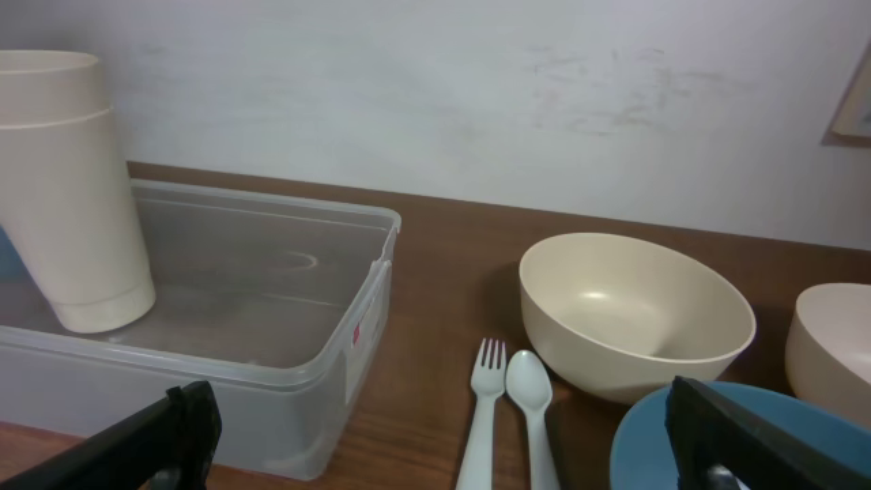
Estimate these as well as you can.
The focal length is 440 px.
- Is the blue bowl seen at (643, 460) located on the left relative to the gripper in this image?
- no
- Should the gripper go up or down in the onboard camera view so it's aimed squarely at the blue bowl seen at (643, 460)?
- Looks like down.
- Is the target, the container seen at (264, 320), left or right of where the fingers are?
- My answer: left.
- Left or right: which way must the jaws travel to line up with the fork?
- The answer is right.
